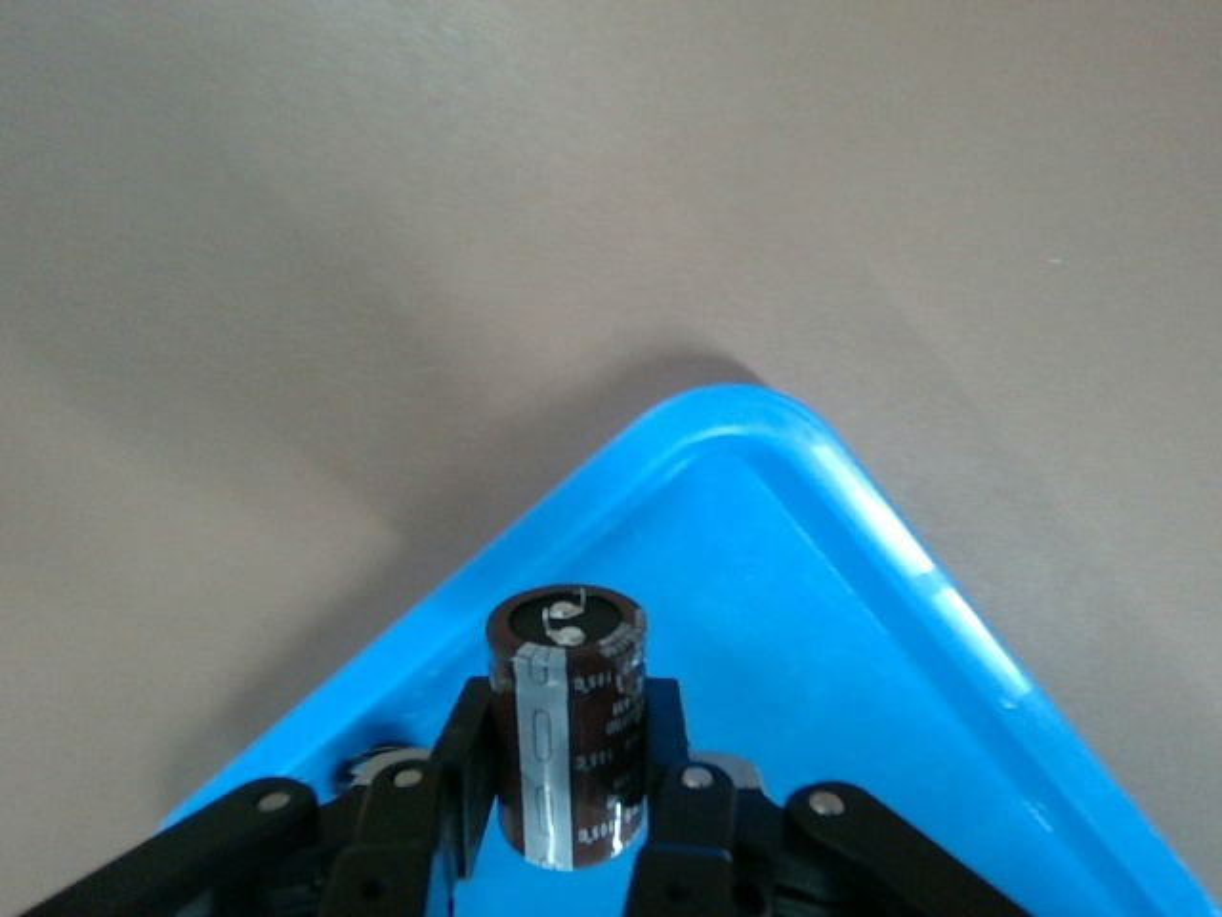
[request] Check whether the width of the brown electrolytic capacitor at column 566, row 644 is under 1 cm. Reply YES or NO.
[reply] NO
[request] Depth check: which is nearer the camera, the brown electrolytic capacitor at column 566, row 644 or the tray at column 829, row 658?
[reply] the brown electrolytic capacitor
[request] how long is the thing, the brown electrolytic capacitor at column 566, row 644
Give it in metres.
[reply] ~0.052 m
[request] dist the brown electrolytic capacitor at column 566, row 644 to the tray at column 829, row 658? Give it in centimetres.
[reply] ~14.3 cm
